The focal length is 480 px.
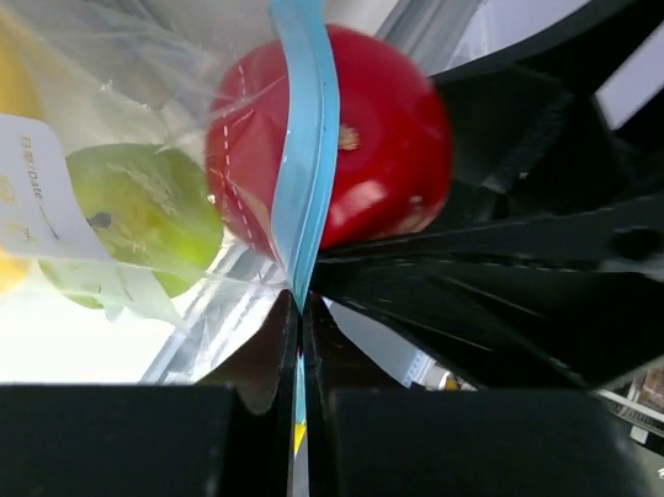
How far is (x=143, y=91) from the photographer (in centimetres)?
25.4

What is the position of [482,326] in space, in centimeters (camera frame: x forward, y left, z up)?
(13.8, -4.2, -2.2)

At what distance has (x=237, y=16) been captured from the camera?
0.290 metres

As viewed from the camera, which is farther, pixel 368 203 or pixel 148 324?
pixel 148 324

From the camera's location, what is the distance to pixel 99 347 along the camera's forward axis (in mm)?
287

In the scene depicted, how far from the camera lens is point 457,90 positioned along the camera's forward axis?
174mm

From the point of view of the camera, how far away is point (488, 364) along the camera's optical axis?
0.146 m

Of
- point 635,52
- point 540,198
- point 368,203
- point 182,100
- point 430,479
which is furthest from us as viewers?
point 182,100

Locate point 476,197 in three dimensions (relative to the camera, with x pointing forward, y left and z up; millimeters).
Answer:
(210, -62, 22)

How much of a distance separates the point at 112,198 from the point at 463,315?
0.178 meters

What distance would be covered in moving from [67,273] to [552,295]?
0.734 feet

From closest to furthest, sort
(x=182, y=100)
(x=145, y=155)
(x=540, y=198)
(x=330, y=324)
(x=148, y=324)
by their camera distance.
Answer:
(x=330, y=324) → (x=540, y=198) → (x=145, y=155) → (x=182, y=100) → (x=148, y=324)

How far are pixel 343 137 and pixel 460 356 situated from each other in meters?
0.073

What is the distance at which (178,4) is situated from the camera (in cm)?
25.5

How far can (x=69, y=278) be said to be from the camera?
0.799 feet

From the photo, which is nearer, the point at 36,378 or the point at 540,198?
the point at 540,198

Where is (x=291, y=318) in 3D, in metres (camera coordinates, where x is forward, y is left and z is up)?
(0.117, 0.010, -0.017)

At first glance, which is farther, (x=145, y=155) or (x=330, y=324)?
(x=145, y=155)

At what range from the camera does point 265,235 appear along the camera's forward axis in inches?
5.62

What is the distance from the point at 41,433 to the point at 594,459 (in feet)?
0.116

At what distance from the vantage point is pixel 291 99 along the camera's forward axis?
12.7cm

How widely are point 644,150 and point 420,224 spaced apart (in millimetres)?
77

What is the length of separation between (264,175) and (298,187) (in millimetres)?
14
